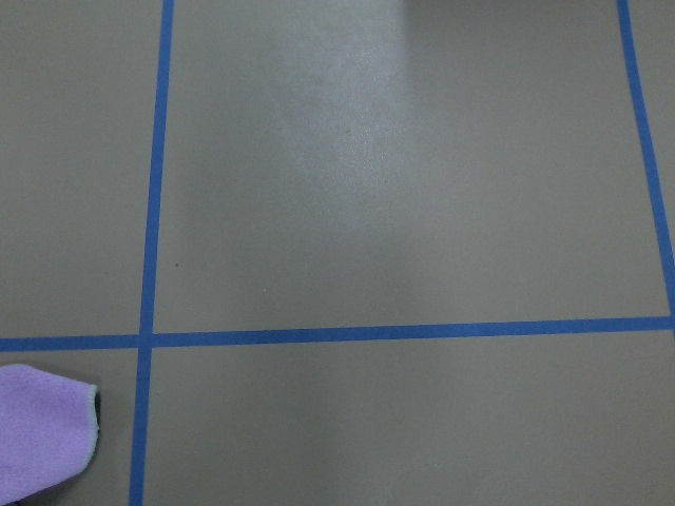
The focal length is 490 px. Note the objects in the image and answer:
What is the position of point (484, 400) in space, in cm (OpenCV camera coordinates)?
(10.6, 10.8, 35.4)

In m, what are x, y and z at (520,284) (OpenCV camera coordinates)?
(0.138, 0.025, 0.372)

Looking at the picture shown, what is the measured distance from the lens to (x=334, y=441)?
34.8cm

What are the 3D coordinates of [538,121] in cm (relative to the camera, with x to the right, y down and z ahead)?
(16.4, -10.7, 40.1)

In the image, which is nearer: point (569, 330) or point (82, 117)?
point (569, 330)

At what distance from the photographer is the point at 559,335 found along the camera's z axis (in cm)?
36.3

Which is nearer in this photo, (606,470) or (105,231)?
(606,470)

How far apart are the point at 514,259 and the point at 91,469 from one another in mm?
345

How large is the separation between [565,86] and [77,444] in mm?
464

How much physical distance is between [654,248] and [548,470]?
0.188 meters

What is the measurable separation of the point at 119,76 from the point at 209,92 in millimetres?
78

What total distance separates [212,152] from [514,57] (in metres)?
0.266

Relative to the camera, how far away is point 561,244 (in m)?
0.378

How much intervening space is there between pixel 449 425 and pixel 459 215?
158mm

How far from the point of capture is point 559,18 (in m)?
0.422

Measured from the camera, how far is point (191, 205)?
387 millimetres

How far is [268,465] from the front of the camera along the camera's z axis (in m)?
0.345

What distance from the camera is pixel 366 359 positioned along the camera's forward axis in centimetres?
36.0

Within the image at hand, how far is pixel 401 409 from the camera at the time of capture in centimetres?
35.2

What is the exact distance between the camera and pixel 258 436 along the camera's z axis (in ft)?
1.144

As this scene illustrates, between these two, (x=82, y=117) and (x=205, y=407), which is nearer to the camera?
(x=205, y=407)
